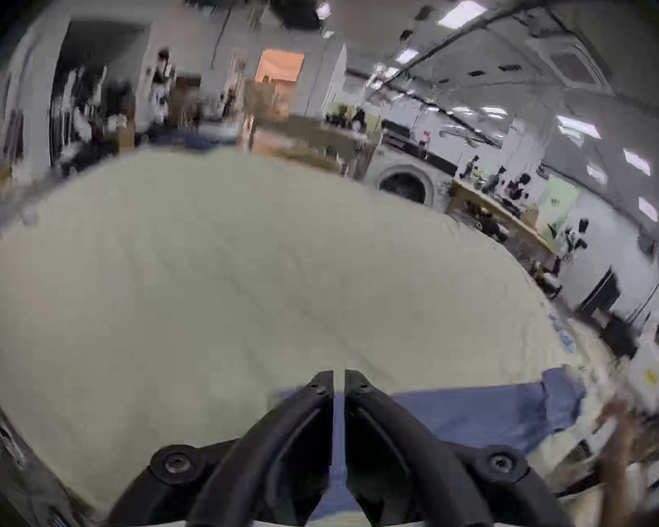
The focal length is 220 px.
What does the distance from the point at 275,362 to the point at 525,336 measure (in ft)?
2.074

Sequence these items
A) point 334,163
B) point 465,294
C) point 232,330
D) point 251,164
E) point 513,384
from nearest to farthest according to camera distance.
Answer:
point 232,330, point 513,384, point 465,294, point 251,164, point 334,163

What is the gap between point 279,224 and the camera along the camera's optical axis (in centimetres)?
40.8

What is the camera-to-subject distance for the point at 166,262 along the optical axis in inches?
9.81

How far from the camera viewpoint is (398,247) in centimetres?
50.8

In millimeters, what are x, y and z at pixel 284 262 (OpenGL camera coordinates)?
(-68, 1, -333)

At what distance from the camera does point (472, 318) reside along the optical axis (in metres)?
0.400

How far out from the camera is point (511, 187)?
3.309m

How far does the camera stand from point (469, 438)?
18.4 centimetres

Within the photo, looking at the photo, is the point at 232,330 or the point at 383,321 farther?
the point at 383,321

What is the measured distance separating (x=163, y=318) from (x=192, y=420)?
113 mm

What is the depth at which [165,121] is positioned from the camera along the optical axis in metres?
2.243

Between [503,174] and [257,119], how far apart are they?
5.467 m

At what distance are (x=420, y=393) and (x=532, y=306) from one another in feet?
2.474

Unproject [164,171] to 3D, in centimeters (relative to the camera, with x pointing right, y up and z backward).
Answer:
(-41.1, 23.4, -43.3)

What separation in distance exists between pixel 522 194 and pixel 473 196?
3.188 m

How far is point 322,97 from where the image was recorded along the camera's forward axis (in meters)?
4.876

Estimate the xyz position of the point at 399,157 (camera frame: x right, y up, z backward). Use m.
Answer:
(0.438, 0.680, -1.289)

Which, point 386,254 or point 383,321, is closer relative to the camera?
point 383,321

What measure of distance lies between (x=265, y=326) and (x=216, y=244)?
6.16 inches

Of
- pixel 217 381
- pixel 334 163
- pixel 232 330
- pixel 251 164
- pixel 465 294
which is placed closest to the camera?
pixel 217 381

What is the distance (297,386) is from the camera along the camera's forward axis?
0.200 meters

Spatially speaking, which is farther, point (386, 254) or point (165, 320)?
point (386, 254)
